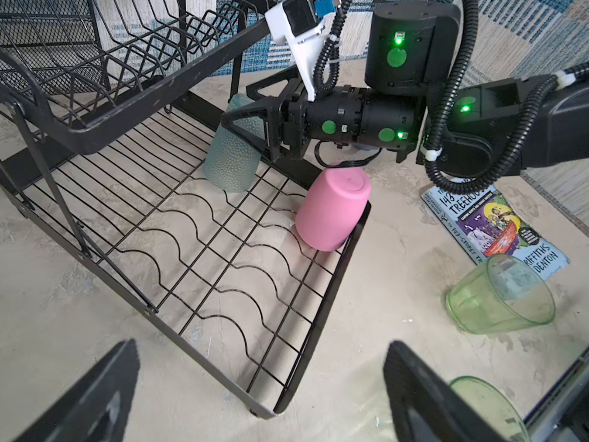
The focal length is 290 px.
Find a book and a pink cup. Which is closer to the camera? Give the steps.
Book: pixel (490, 230), depth ≈ 49.0 cm
Pink cup: pixel (330, 212), depth ≈ 35.7 cm
Depths: 35.7 < 49.0
Answer: pink cup
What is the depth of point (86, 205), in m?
0.390
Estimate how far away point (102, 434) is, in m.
0.080
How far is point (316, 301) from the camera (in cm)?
38.1
